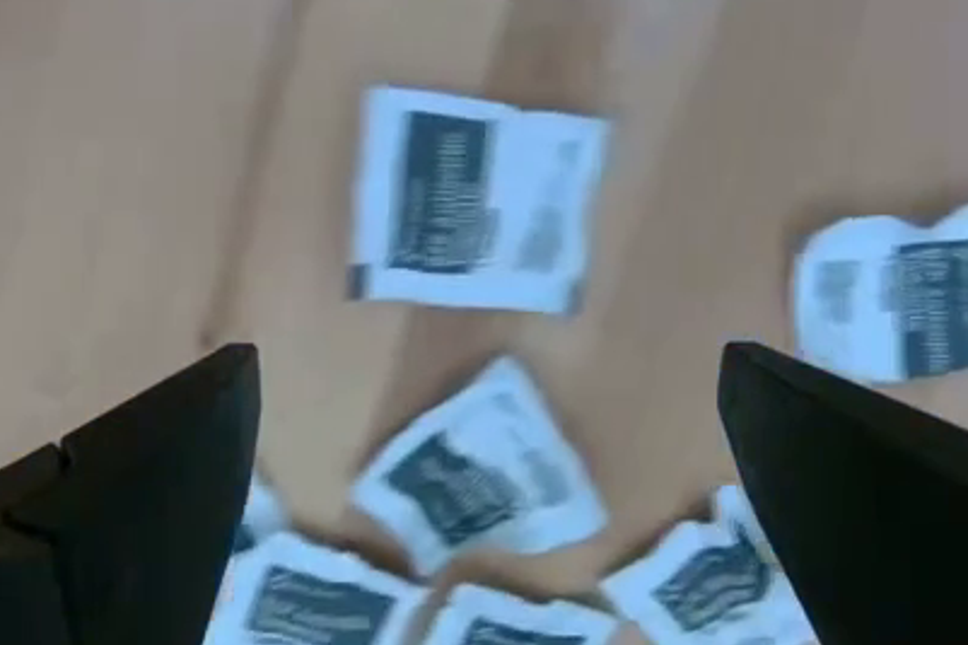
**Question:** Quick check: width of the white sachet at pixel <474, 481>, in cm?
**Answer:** About 5.0 cm

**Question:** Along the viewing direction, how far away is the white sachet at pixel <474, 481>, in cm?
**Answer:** About 19.5 cm

